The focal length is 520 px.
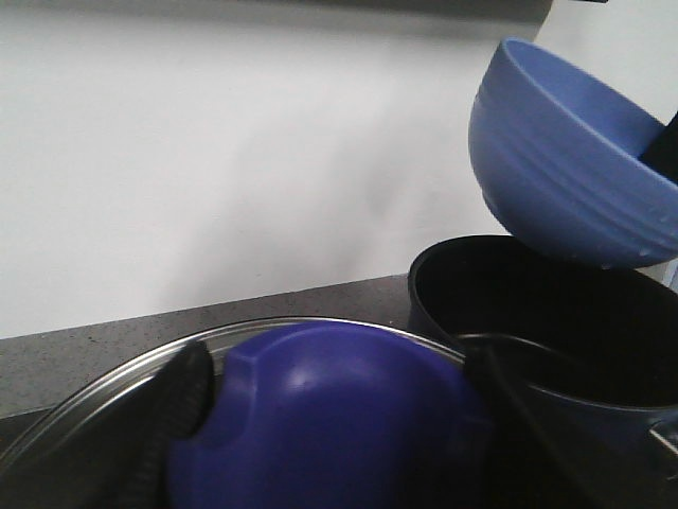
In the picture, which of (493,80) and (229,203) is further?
(229,203)

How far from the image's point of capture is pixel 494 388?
8.5cm

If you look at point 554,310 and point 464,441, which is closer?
point 464,441

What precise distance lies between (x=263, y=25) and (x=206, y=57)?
0.053 meters

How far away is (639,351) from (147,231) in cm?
38.3

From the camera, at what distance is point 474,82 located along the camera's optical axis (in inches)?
20.91

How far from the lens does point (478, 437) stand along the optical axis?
86 millimetres

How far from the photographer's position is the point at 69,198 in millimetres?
410

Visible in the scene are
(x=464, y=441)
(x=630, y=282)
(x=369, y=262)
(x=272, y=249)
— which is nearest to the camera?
(x=464, y=441)

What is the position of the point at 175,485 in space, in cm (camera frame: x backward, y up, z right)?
(-7.2, -3.4, -2.2)

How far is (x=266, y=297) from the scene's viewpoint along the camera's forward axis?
21.14 inches

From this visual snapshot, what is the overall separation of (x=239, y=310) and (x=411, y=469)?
0.439m

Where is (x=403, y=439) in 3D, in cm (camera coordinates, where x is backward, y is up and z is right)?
(-9.2, -3.6, 1.1)

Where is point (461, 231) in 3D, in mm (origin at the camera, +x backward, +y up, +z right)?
(-616, 2, 144)

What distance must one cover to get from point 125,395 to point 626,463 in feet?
0.549

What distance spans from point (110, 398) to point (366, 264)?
0.411 m

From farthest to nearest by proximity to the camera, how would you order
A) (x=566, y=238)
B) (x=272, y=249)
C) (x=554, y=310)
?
(x=272, y=249) → (x=554, y=310) → (x=566, y=238)

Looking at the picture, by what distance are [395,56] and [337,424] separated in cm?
43.9

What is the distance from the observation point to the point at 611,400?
1.140 ft

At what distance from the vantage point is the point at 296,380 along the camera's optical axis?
94mm

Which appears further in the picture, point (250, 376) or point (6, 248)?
point (6, 248)

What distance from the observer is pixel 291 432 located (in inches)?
3.49

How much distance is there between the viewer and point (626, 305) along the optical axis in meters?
0.351
